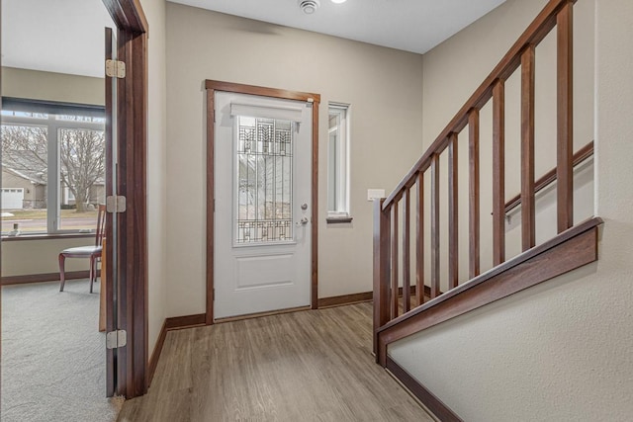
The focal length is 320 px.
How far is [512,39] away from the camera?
270 cm

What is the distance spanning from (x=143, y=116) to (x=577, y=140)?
279cm

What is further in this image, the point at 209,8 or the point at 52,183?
the point at 52,183

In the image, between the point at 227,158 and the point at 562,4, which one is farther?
the point at 227,158

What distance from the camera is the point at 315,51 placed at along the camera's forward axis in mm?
3205

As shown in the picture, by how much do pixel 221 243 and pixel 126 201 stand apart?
1184 millimetres

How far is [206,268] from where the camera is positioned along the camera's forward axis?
9.41 feet

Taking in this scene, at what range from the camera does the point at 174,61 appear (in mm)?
2723

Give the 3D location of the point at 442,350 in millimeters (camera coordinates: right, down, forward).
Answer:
(655, 724, 1661)

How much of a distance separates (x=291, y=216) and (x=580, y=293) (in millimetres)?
2391

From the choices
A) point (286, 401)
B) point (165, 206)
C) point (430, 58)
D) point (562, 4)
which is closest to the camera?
point (562, 4)

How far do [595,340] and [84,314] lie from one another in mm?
3744

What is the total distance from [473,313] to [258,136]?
7.63 ft

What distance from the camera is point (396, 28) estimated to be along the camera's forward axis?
124 inches

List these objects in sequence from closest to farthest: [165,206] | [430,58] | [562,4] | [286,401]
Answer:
[562,4]
[286,401]
[165,206]
[430,58]

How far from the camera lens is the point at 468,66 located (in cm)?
315

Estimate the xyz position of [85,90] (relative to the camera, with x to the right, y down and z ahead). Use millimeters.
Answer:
(-3076, -1607, 4262)

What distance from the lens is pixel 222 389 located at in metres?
1.93

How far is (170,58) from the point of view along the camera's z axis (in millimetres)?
2713

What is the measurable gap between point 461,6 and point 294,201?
2.30 m

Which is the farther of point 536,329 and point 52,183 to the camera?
point 52,183

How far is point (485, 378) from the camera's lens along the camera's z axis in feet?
4.66

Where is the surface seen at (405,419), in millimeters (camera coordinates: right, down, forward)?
(466, 1098, 1684)
